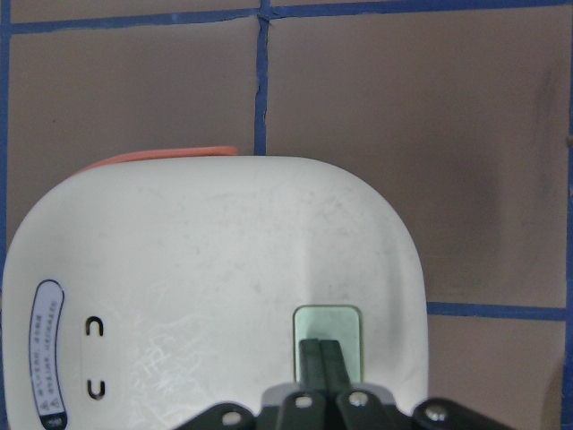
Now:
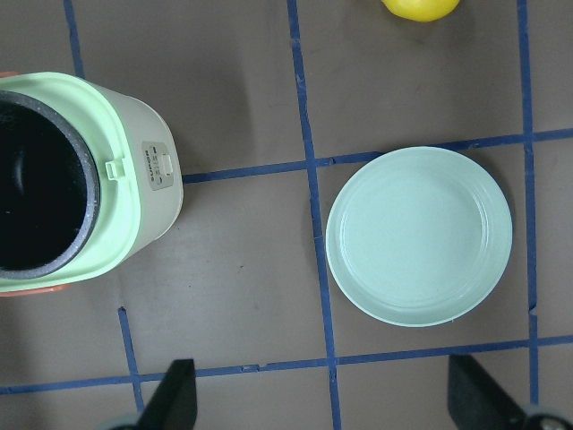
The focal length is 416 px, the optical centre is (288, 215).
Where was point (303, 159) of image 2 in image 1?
[562, 305]
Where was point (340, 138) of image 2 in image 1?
out of view
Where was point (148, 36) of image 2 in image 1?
[361, 107]
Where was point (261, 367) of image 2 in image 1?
out of view
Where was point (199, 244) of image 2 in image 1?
hidden
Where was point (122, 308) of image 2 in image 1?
out of view
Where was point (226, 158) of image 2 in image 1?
[443, 286]
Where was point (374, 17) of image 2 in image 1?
out of view
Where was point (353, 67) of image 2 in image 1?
out of view
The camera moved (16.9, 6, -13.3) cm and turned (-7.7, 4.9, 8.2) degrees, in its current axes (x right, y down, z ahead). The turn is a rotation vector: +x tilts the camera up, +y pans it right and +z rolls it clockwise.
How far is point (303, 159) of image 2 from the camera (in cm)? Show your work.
Match in image 1: (562, 305)
Lens distortion: small
Without the rotation = (562, 305) rotated by (7.7, -4.9, -8.2) degrees = (516, 210)
Parallax in x = 516 - 303 = 213 px
Pixels from centre = 516 - 288 = 228 px
Depth = (focal length * move right - pixels from centre * move ahead) / parallax = (416 * 16.9 - 228 * (-13.3)) / 213 = (7030.4 - (-3032.4)) / 213 = 10062.8 / 213 = 47.2 cm
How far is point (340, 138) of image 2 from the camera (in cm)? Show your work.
Match in image 1: out of view, so can't triangulate
Depth by eye: about 46.7 cm
